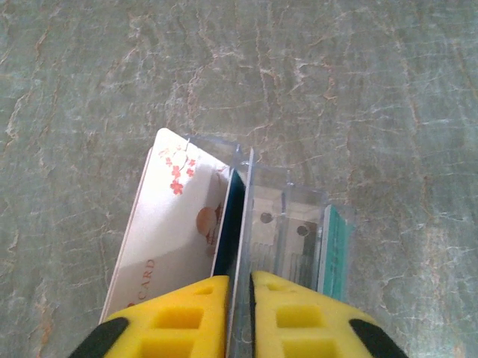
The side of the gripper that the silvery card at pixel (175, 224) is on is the left.
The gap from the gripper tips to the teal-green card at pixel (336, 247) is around 10.2 cm.
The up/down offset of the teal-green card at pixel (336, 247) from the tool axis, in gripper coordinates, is 4.1 cm down.
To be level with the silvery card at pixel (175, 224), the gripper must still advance 2.5 cm.
